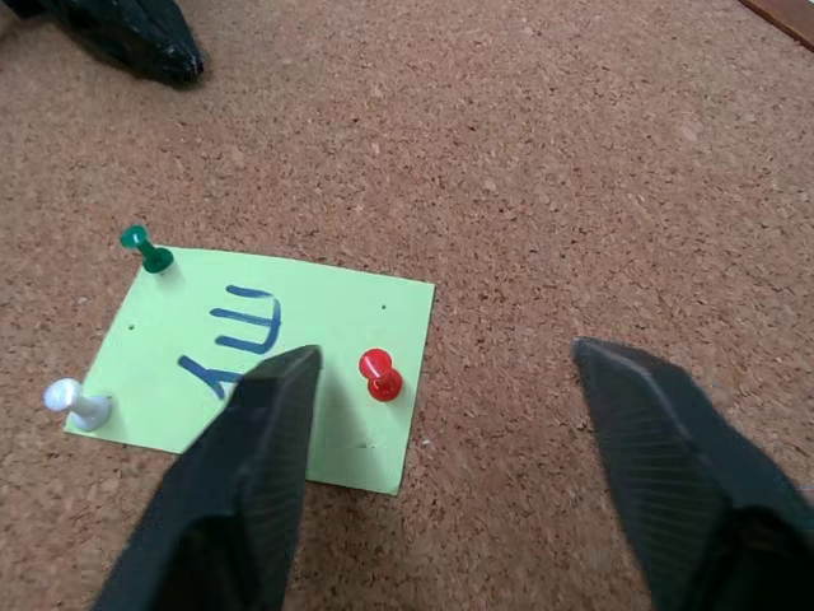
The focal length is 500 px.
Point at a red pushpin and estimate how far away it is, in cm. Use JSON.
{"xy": [386, 382], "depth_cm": 10.6}
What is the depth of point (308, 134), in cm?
15.1
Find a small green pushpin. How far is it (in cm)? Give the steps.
Pixel: (159, 260)
Edge pixels: (126, 229), (165, 268)
Apparent size = sqrt((165 - 126)^2 + (268 - 229)^2) = 55 px
Actual size ≈ 1.3 cm
Depth = focal length * actual size / apparent size = 500 * 1.3 / 55 = 11.8 cm
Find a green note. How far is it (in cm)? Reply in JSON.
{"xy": [196, 323], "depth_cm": 11.9}
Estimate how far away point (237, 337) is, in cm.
11.7
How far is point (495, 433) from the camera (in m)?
0.105
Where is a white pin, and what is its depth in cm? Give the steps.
Pixel: (64, 395)
Edge pixels: (48, 388), (105, 419)
Apparent size = sqrt((105 - 48)^2 + (419 - 388)^2) = 65 px
Actual size ≈ 1.4 cm
Depth = focal length * actual size / apparent size = 500 * 1.4 / 65 = 10.8 cm
